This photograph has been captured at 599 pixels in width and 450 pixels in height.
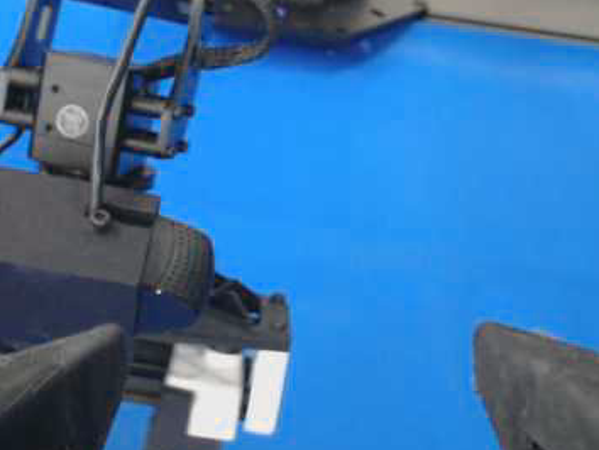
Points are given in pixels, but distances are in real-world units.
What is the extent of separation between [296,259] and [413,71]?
20.1 centimetres

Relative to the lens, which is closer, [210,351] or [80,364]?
[80,364]

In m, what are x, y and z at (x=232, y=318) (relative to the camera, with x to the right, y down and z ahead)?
(-0.020, 0.028, 0.333)

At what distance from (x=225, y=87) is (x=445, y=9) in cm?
18.8

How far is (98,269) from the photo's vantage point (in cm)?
28.5

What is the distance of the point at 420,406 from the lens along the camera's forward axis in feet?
1.63

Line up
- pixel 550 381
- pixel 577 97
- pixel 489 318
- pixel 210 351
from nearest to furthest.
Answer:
1. pixel 550 381
2. pixel 210 351
3. pixel 489 318
4. pixel 577 97

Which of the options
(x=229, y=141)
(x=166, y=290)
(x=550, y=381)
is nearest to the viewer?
(x=550, y=381)

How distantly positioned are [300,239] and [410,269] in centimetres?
5.9

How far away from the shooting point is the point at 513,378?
0.14 m

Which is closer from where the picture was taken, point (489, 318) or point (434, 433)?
point (434, 433)

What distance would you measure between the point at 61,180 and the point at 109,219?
0.02 m

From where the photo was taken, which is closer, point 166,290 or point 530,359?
point 530,359

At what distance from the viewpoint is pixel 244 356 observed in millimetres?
343

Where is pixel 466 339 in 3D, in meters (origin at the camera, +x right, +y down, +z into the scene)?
(0.081, 0.056, 0.534)

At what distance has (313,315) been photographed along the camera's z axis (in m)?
0.53

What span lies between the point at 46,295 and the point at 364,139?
1.254ft

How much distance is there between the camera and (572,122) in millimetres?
692

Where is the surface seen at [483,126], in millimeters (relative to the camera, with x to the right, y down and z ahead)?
(112, -60, 676)

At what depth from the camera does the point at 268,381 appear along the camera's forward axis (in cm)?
33.9

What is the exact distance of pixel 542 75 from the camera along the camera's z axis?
2.387ft

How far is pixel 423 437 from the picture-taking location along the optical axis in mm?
484

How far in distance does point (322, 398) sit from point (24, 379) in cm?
37.5
